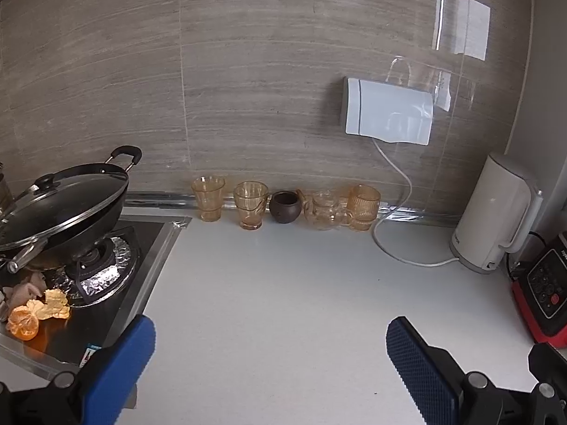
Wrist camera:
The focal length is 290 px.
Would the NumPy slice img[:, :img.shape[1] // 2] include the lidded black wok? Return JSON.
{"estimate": "yes"}
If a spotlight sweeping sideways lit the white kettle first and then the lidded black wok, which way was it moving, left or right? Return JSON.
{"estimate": "left"}
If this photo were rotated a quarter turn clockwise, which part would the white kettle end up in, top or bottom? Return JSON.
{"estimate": "bottom"}
